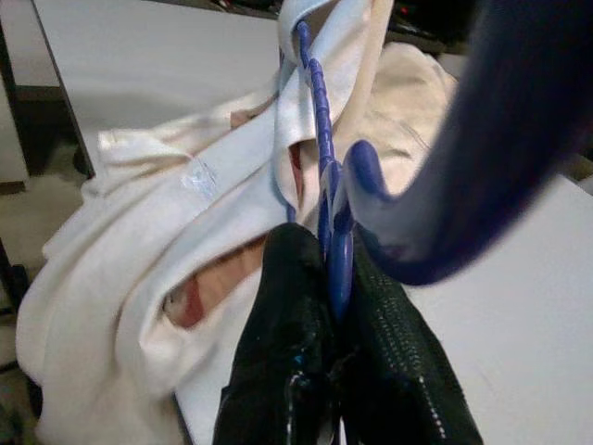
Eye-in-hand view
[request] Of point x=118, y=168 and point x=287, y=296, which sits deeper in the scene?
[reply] point x=118, y=168
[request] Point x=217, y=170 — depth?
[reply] ~234 millimeters
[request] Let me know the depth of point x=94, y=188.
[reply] ~259 millimeters
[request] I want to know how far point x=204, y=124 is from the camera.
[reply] ~273 millimeters
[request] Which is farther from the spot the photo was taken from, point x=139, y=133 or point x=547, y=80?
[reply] point x=139, y=133
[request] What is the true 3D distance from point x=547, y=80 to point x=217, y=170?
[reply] ~212 millimeters
